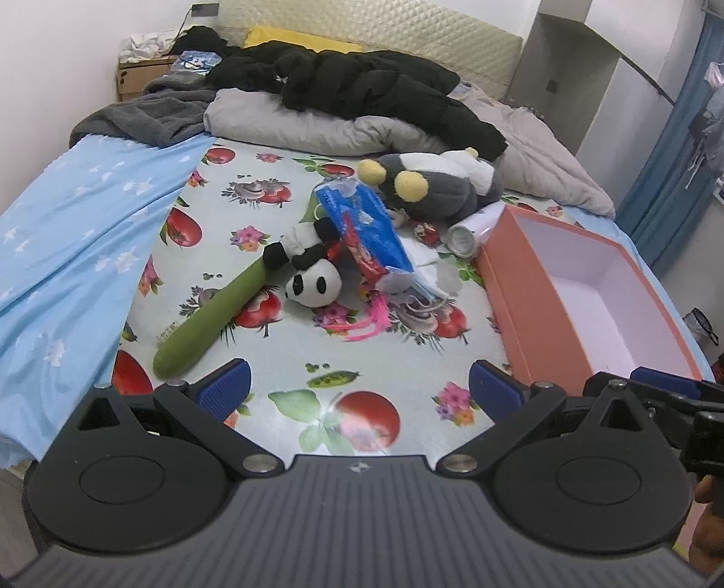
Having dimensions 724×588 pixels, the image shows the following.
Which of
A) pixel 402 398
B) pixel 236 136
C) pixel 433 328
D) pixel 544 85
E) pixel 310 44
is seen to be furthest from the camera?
pixel 544 85

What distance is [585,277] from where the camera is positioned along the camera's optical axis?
0.591m

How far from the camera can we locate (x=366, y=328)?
41.5cm

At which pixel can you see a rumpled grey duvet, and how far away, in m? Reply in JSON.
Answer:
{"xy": [317, 131], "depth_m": 0.712}

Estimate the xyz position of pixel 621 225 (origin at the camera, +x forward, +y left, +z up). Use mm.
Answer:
(2084, -2061, 466)

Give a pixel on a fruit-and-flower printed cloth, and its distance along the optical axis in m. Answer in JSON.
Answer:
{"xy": [254, 199], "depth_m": 0.548}

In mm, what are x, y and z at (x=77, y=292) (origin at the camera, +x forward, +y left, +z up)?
(319, 362, -11)

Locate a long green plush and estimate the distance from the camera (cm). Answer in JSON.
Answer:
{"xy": [213, 317], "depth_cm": 34.2}

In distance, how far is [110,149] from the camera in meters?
0.582

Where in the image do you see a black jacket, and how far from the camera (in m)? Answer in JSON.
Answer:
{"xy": [362, 91], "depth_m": 0.726}

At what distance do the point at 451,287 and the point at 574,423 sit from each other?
1.436 ft

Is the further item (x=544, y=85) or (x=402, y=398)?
(x=544, y=85)

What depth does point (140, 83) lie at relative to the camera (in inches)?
48.65

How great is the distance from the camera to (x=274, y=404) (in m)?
0.315

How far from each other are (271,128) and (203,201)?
0.294 metres

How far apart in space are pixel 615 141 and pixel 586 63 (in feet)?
1.833

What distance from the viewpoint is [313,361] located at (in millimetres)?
362

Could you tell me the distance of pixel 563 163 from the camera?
3.343 feet

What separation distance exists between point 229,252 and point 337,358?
21.8cm

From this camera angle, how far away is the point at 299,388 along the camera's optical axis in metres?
0.334
